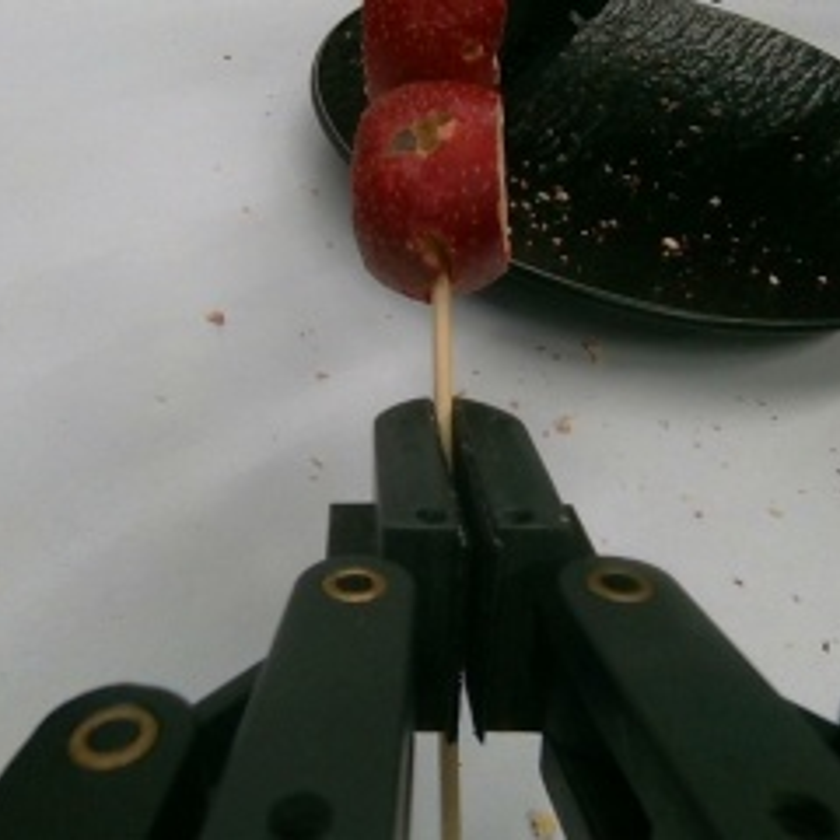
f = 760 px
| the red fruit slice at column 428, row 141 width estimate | 2.0 centimetres. |
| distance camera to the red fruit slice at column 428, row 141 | 9.9 centimetres. |
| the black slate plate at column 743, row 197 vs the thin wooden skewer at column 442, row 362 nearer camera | The thin wooden skewer. |
